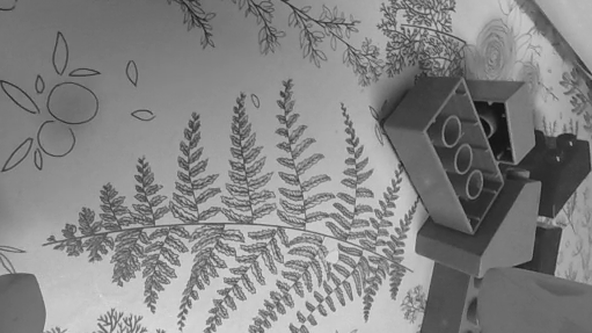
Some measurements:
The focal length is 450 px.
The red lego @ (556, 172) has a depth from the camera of 225 mm.
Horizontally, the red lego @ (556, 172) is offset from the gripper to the right.
